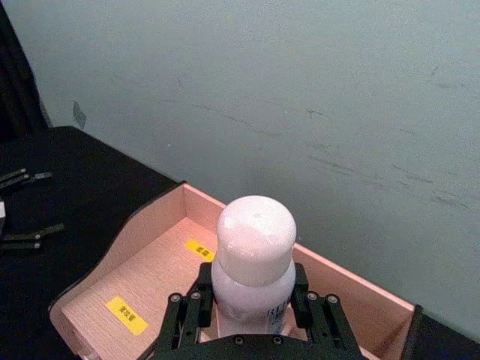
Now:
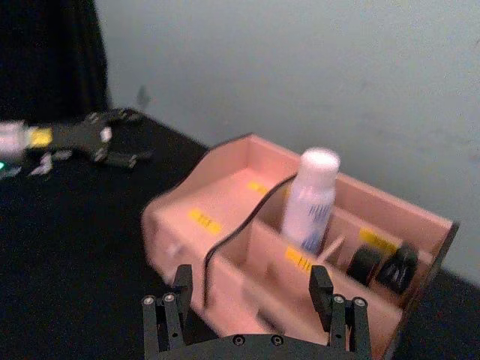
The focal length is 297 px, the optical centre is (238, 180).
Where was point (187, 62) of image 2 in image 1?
[117, 78]
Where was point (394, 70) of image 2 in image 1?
[342, 100]
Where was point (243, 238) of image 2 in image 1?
hidden
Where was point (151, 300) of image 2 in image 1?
on the gripper
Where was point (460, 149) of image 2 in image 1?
[422, 190]
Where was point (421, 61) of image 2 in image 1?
[372, 90]
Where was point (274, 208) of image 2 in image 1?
hidden
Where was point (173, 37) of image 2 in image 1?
[96, 49]
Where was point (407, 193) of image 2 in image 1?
[368, 231]
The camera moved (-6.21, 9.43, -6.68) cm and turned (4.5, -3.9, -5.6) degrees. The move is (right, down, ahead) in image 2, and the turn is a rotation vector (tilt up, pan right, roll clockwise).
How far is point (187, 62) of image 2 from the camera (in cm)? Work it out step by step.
In image 1: (117, 78)
Lens distortion: small
Corrected for the turn = (117, 78) rotated by (-4.5, 3.9, 5.6) degrees = (151, 96)
Parallax in x = 151 - 187 = -36 px
Pixels from centre = 151 - 238 = -87 px
Depth = (focal length · move right - pixels from centre · move ahead) / parallax = (297 · (-6.21) - (-87) · (-6.68)) / (-36) = (-1844.37 - 581.16) / (-36) = -2425.53 / (-36) = 67.4 cm
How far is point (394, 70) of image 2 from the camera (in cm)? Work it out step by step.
In image 1: (342, 100)
Lens distortion: small
Corrected for the turn = (342, 100) rotated by (-4.5, 3.9, 5.6) degrees = (370, 134)
Parallax in y = 134 - 70 = 64 px
Pixels from centre = 134 - 180 = -46 px
Depth = (focal length · move down - pixels from centre · move ahead) / parallax = (297 · 9.43 - (-46) · (-6.68)) / 64 = (2800.71 - 307.28) / 64 = 2493.43 / 64 = 39.0 cm
